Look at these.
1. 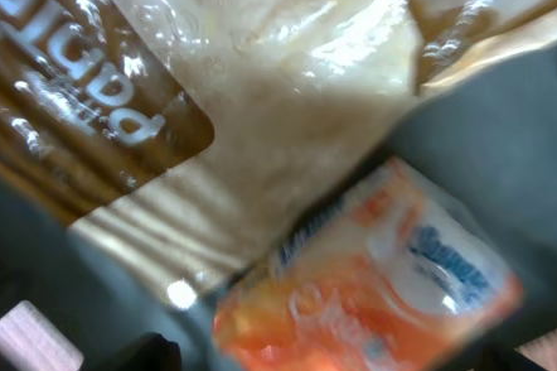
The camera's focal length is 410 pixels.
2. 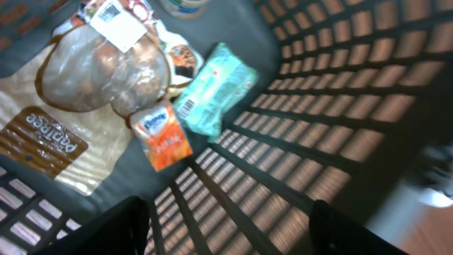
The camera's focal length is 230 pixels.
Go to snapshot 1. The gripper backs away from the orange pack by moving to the left.
